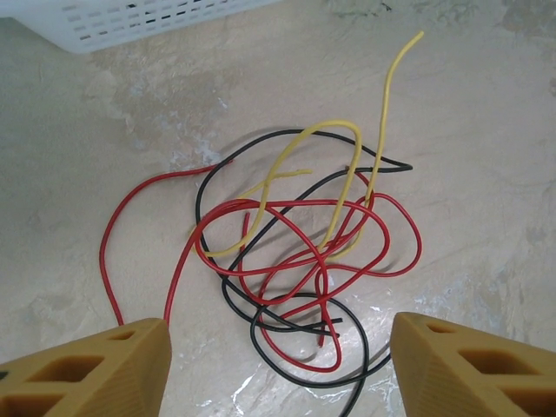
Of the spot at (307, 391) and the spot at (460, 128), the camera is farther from the spot at (460, 128).
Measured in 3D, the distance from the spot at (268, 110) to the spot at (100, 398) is 23.8 centimeters.
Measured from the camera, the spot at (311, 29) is 28.7 centimeters away.
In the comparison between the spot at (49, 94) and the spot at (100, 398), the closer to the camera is the spot at (100, 398).
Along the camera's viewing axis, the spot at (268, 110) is 26.9 centimeters out.
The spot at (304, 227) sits 26.4 centimeters from the camera.
